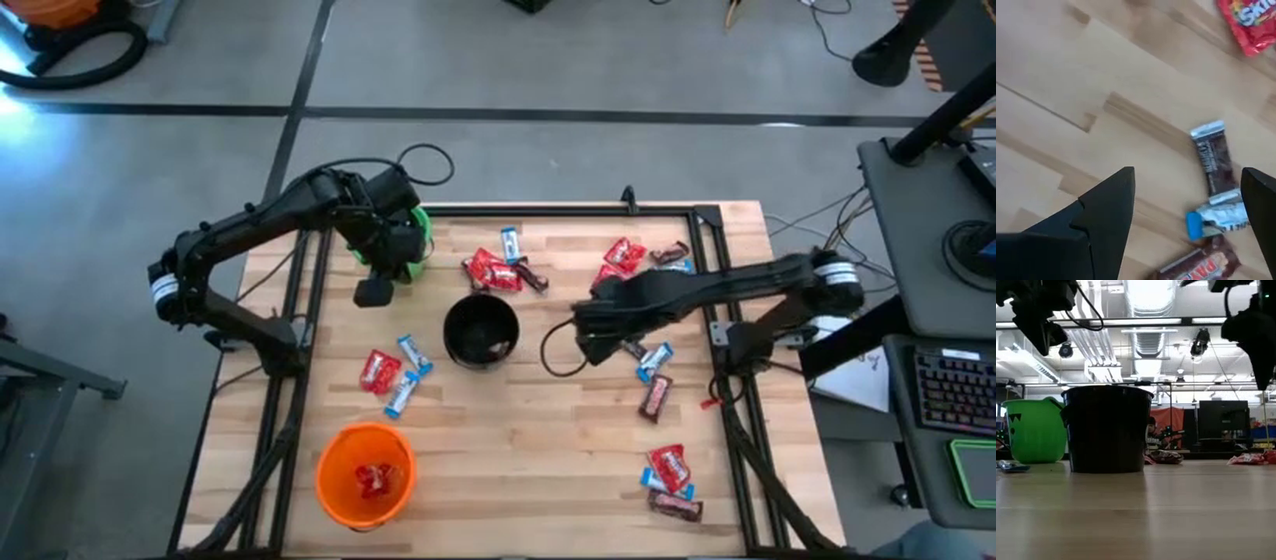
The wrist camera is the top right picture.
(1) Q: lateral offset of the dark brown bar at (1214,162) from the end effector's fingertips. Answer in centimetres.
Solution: 2.8 centimetres to the right
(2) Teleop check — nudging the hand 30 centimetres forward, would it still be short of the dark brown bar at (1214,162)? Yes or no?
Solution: no
